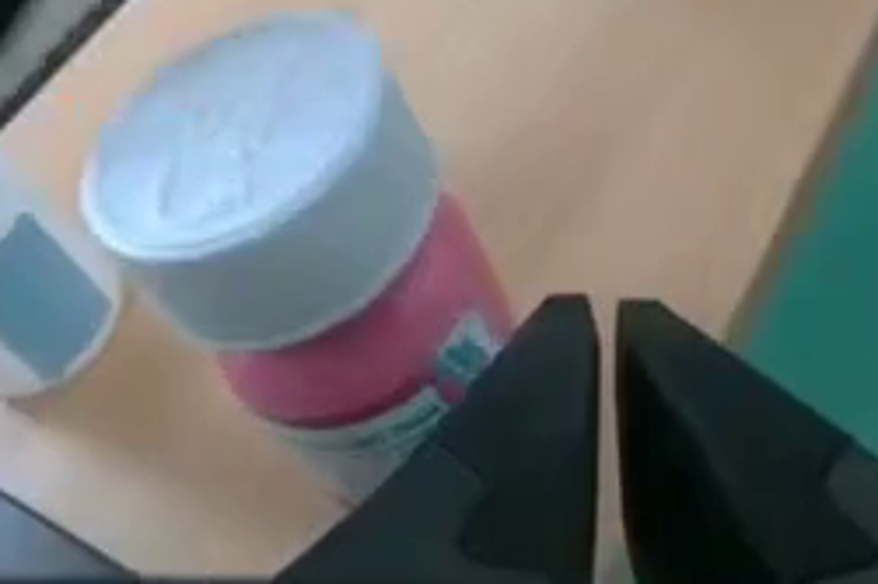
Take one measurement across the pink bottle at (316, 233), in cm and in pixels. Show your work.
Real size ≈ 3.3 cm
Endpoints: (197, 341), (426, 134)
Apparent size = √((426 - 197)² + (341 - 134)²) = 309 px
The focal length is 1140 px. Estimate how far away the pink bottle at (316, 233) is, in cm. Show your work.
Distance from the camera = focal length · real size / apparent size = 1140 · 3.3 / 309 = 12.2 cm
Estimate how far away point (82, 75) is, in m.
0.285
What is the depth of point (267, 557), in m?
0.181
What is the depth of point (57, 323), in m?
0.204
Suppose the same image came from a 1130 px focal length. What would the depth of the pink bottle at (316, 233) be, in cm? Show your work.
Distance from the camera = focal length · real size / apparent size = 1130 · 3.3 / 309 = 12.1 cm
